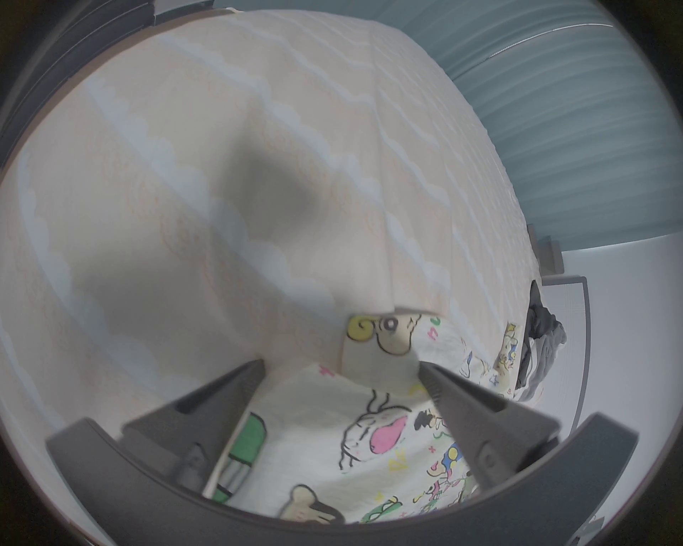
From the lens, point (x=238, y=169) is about 7.6 centimetres away.
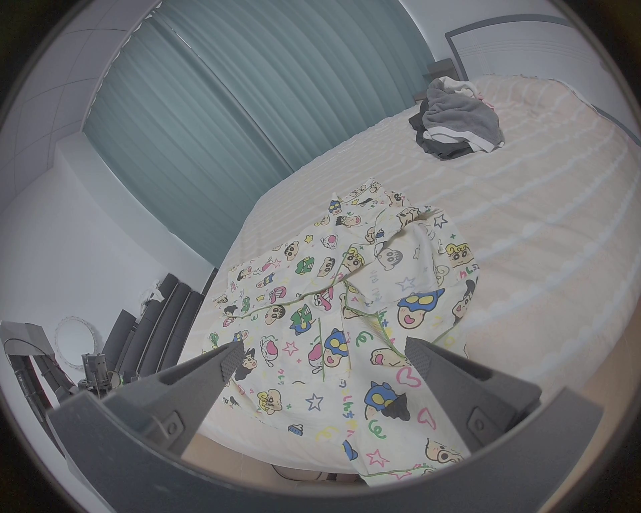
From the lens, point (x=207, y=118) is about 107.7 centimetres away.
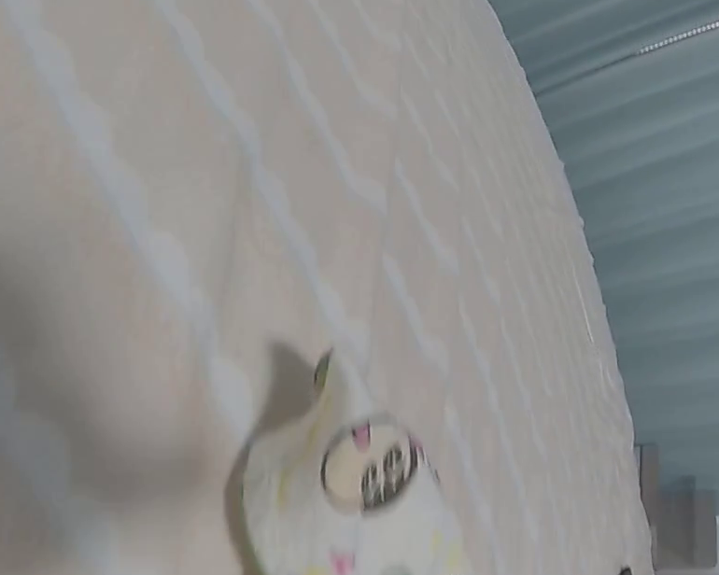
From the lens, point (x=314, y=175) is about 25.6 centimetres away.
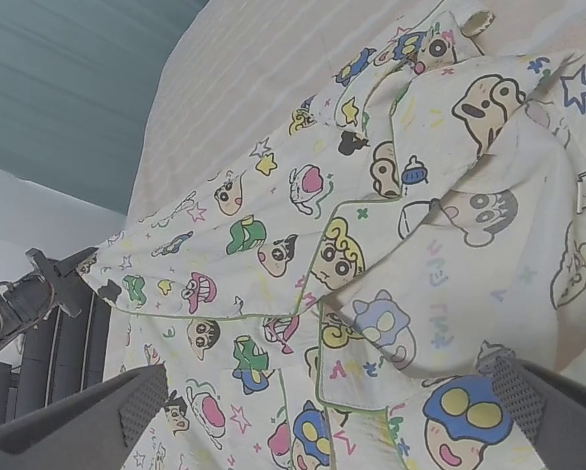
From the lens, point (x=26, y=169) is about 183.8 centimetres away.
